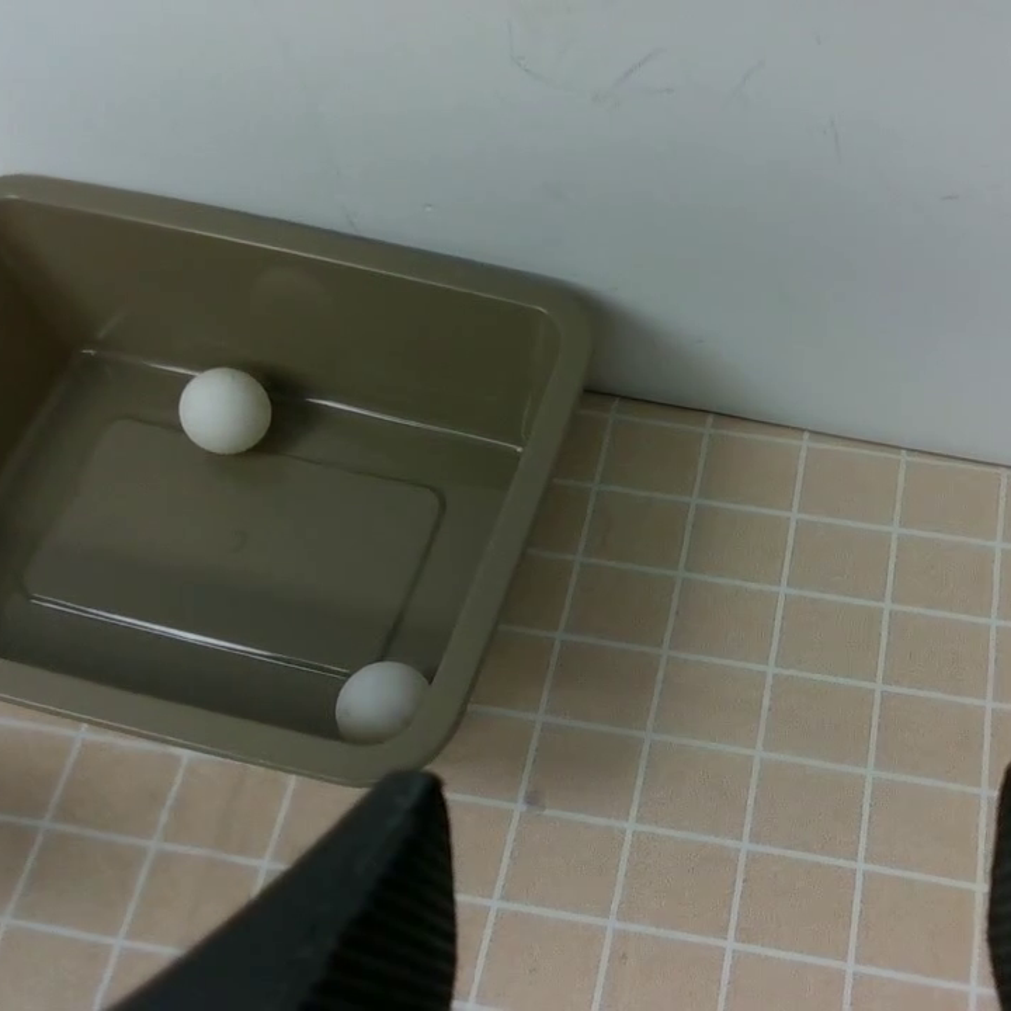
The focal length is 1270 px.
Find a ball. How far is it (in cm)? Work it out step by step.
Location: (226, 412)
Edge pixels: (224, 368), (224, 454)
Size in the image = 454 - 368 = 86 px
Real size ~ 4.0 cm
Distance from the camera = focal length * real size / size in the image = 1270 * 4.0 / 86 = 59.1 cm
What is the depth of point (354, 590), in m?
0.581
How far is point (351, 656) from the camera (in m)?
0.566
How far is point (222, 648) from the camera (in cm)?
56.7
